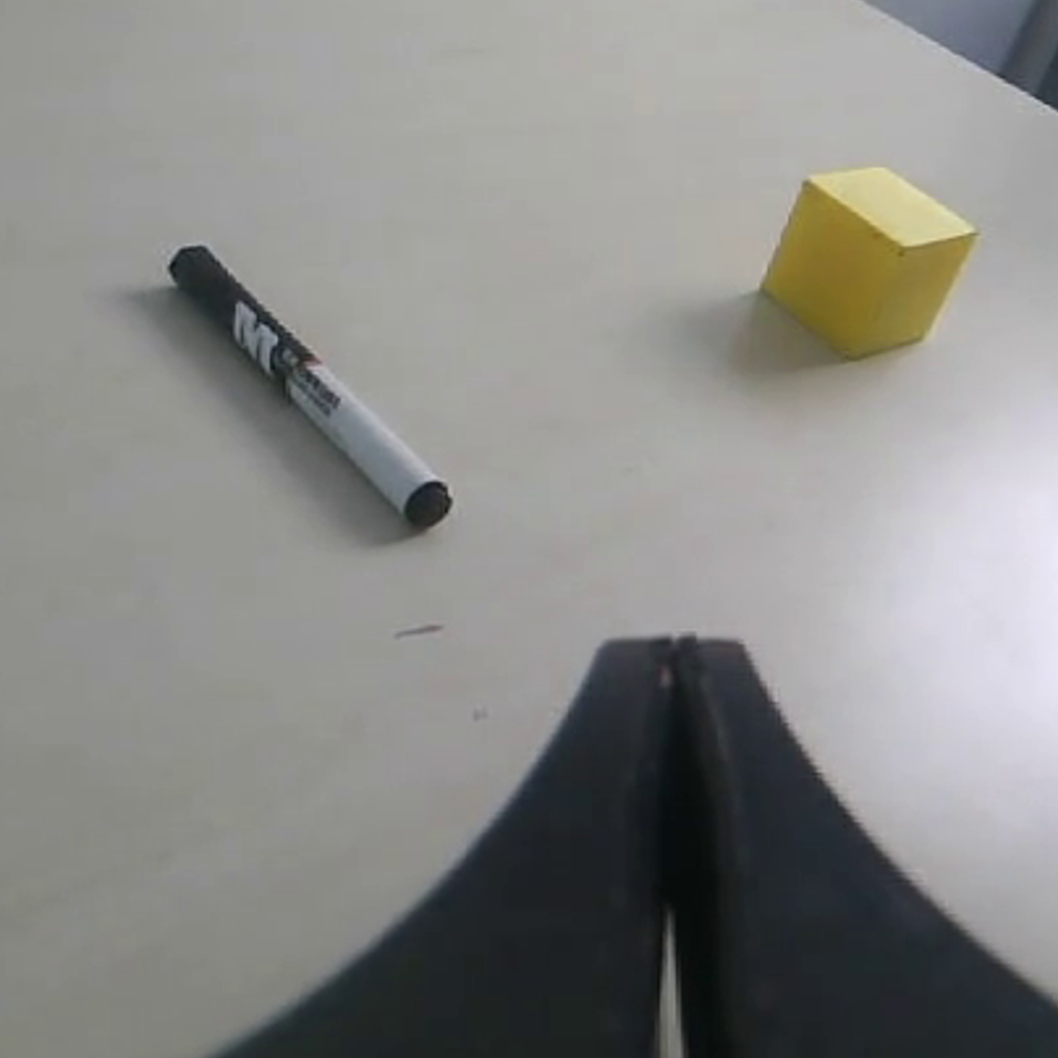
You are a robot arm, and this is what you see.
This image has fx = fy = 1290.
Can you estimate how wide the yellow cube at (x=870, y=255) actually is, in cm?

about 8.1 cm

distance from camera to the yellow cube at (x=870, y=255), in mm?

about 549 mm

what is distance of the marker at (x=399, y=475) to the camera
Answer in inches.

about 15.6 in

